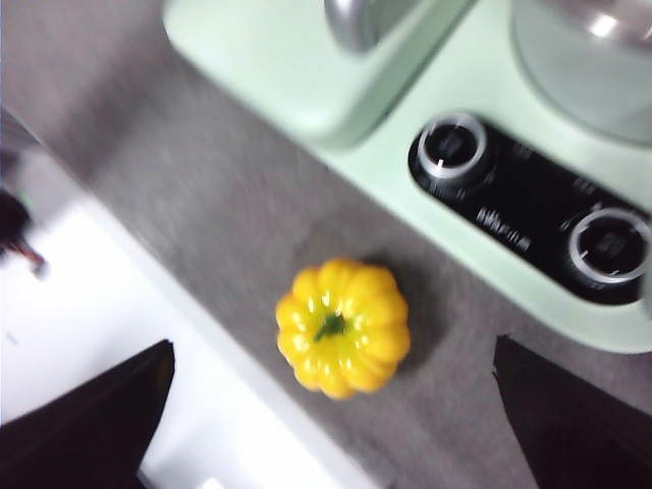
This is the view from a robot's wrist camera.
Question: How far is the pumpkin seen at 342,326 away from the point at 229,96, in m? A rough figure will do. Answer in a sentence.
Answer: The pumpkin seen at 342,326 and the point at 229,96 are 0.22 metres apart.

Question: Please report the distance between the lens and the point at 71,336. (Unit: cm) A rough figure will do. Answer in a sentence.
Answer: The camera is separated from the point at 71,336 by 39 centimetres.

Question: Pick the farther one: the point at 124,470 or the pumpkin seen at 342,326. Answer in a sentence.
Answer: Comparing the point at 124,470 with the pumpkin seen at 342,326, the object at greater depth is the pumpkin seen at 342,326.

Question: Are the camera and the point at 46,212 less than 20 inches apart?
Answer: Yes.

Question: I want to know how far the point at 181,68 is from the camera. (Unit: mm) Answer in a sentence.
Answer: The point at 181,68 appears at a camera distance of 402 millimetres.

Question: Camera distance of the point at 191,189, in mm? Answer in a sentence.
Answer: From the lens, the point at 191,189 is about 375 millimetres away.

